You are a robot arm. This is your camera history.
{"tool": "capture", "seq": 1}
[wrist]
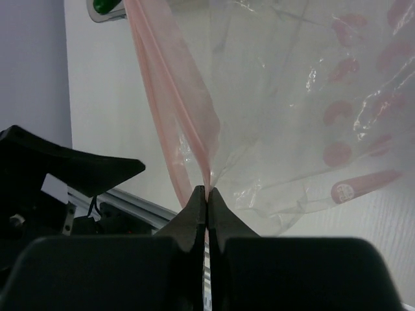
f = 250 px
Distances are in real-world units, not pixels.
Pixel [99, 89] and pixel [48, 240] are 25.3 inches apart.
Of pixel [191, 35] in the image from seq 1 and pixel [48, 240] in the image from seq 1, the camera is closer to pixel [48, 240] in the image from seq 1.
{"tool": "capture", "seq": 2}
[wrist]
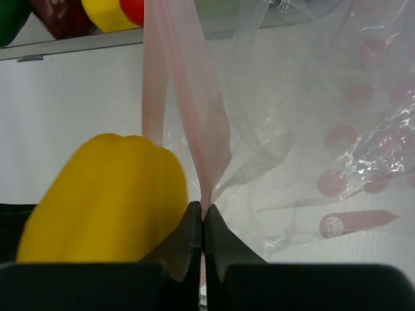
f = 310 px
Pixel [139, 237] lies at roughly 4.8 inches from the camera.
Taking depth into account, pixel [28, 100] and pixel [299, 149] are 16.6 inches apart.
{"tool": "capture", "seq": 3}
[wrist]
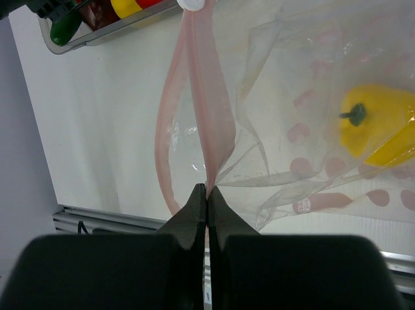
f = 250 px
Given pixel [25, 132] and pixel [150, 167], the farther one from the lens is pixel [25, 132].
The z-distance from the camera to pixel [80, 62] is 21.1 inches.
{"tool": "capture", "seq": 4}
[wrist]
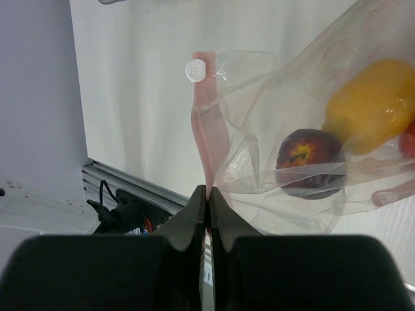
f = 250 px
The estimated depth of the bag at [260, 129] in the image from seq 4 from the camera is 14.3 inches.
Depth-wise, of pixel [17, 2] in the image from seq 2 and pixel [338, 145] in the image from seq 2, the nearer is pixel [338, 145] in the image from seq 2.
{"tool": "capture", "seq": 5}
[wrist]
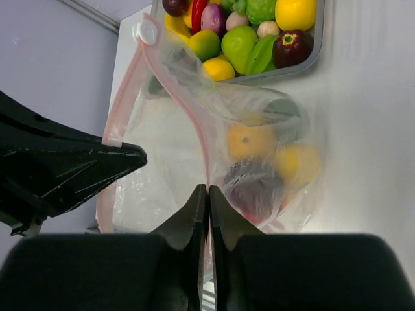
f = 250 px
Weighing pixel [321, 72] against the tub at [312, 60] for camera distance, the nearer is the tub at [312, 60].
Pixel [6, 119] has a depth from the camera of 6.7 inches.
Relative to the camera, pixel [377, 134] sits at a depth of 15.4 inches.
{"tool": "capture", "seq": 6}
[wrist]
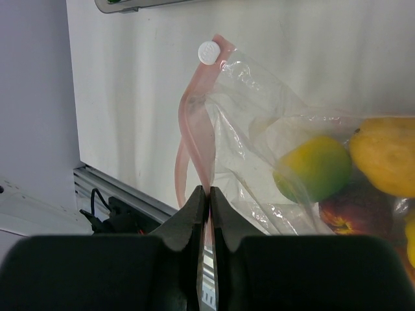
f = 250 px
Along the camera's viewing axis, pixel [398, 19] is 9.3 inches out.
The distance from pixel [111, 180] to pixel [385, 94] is 23.2 inches.
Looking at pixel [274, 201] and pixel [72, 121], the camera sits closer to pixel [274, 201].
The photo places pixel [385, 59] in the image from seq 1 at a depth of 10.3 inches.
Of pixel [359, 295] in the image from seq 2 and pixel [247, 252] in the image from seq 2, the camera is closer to pixel [359, 295] in the image from seq 2.
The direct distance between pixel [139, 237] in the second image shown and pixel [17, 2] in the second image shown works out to 14.5 inches.
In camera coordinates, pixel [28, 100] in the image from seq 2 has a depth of 19.1 inches.
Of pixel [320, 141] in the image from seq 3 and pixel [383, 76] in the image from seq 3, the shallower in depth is pixel [383, 76] in the image from seq 3.
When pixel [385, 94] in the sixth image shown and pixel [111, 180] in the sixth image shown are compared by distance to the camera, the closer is pixel [385, 94] in the sixth image shown.
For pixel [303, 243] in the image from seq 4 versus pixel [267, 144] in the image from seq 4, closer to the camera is pixel [303, 243] in the image from seq 4.
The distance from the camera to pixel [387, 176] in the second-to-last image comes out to 14.9 inches.
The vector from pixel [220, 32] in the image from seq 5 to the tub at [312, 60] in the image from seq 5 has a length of 10.0 inches.
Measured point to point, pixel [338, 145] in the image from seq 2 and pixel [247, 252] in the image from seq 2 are 10.1 inches apart.
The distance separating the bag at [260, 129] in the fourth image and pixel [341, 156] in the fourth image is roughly 4.6 inches.
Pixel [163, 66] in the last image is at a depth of 17.4 inches.
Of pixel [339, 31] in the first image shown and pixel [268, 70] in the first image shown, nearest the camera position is pixel [339, 31] in the first image shown.
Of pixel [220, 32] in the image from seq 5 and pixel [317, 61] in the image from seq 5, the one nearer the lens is pixel [317, 61] in the image from seq 5.
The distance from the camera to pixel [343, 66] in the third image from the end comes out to 11.3 inches.
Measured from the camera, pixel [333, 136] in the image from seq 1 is 11.8 inches away.
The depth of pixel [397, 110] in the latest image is 9.8 inches.
